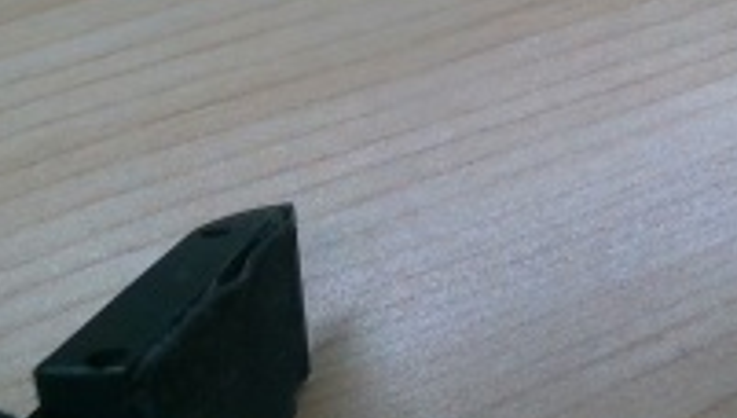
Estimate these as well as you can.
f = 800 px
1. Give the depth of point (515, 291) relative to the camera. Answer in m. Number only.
0.107
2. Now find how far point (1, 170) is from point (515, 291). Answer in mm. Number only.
79
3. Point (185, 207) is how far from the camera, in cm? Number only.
12.3
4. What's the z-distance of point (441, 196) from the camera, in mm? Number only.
116
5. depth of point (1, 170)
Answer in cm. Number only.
13.2
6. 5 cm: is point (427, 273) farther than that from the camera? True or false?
true
